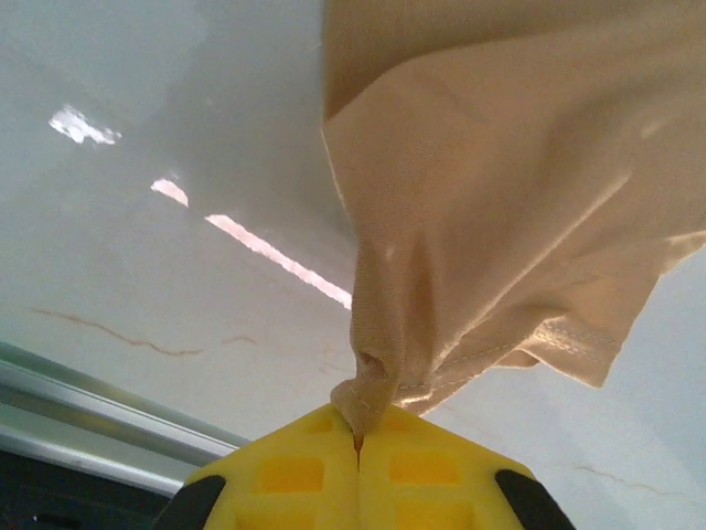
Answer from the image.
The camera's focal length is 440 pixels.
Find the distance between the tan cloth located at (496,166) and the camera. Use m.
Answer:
0.12m
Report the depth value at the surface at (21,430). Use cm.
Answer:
15cm
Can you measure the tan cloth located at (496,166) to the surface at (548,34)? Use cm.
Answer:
3cm
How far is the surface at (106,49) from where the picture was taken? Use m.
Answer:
0.09m
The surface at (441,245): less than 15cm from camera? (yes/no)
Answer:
Yes
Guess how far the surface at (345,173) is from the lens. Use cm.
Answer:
11cm
